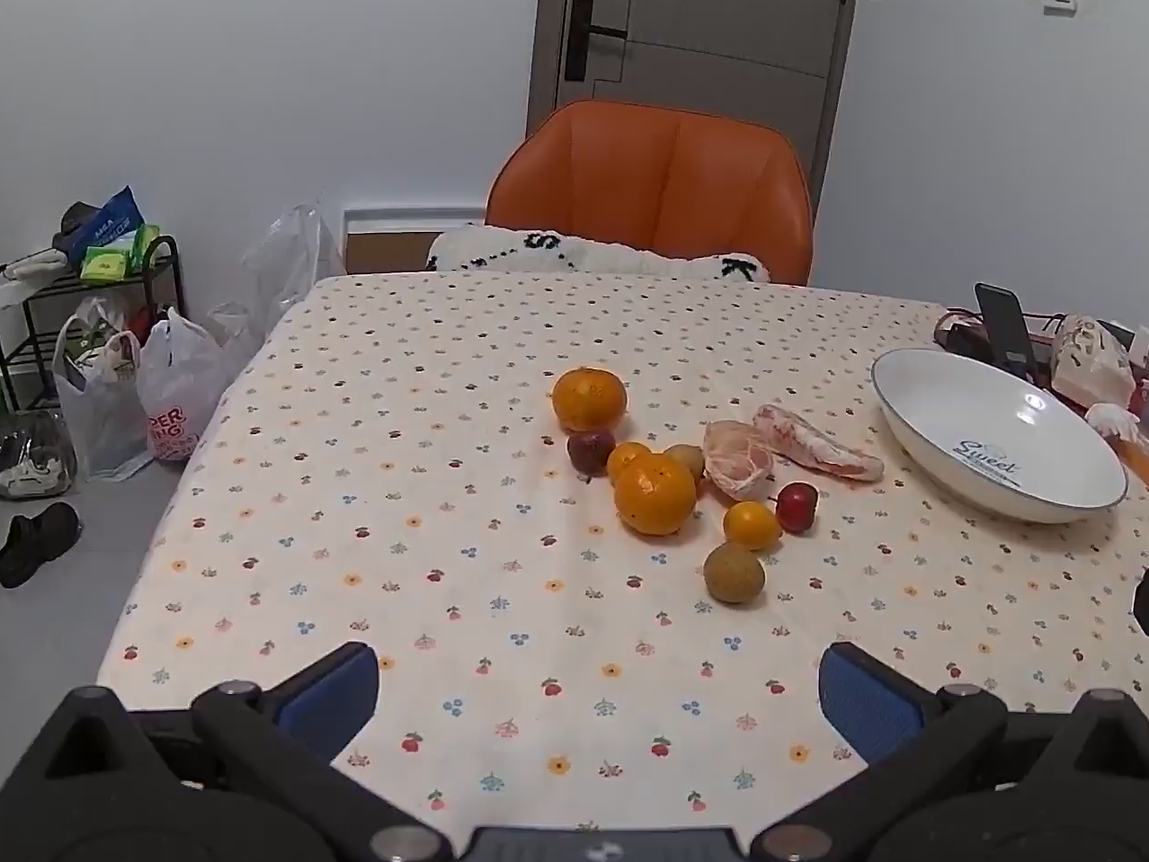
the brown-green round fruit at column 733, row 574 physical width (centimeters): 3
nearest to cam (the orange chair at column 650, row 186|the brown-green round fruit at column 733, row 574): brown-green round fruit
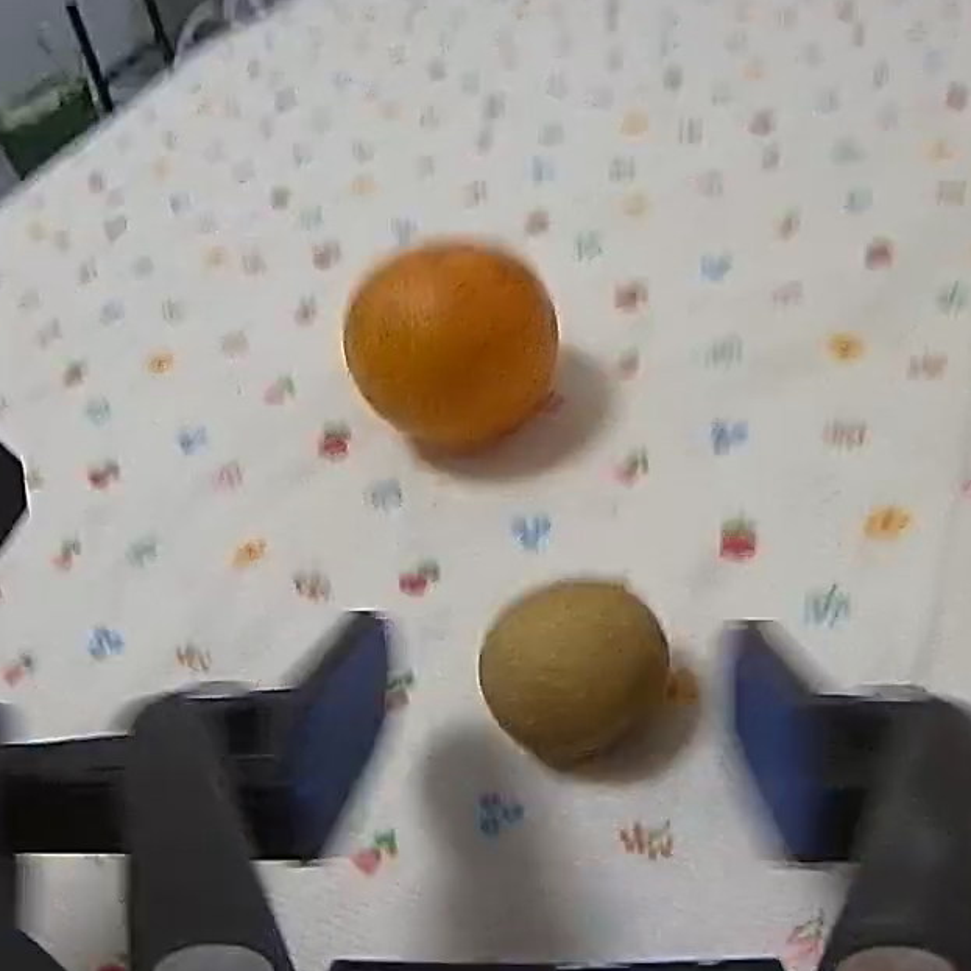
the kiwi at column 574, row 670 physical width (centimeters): 3
